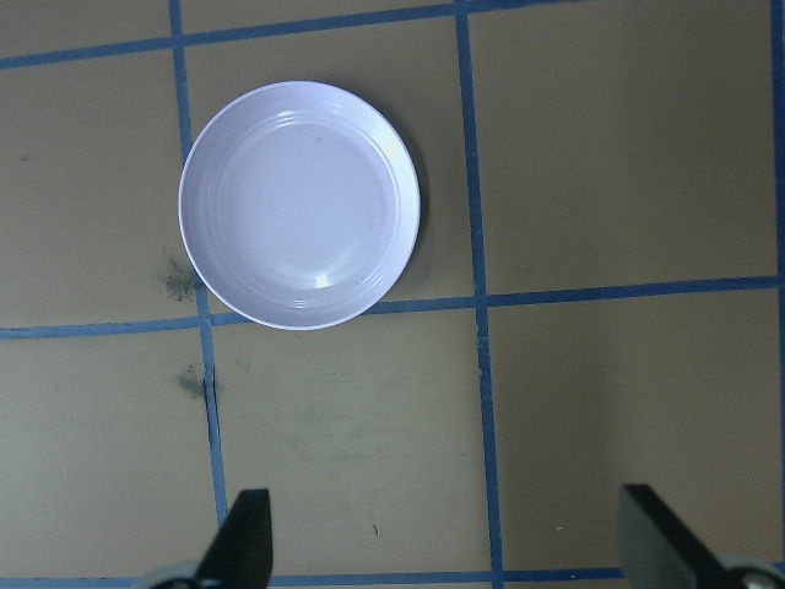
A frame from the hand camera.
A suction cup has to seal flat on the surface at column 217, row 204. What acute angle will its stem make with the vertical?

27°

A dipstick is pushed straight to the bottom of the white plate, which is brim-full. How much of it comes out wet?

2.3 centimetres

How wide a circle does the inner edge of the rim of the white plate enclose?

18.8 centimetres

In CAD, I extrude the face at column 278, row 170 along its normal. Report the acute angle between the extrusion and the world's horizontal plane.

87°

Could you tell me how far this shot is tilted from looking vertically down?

7°

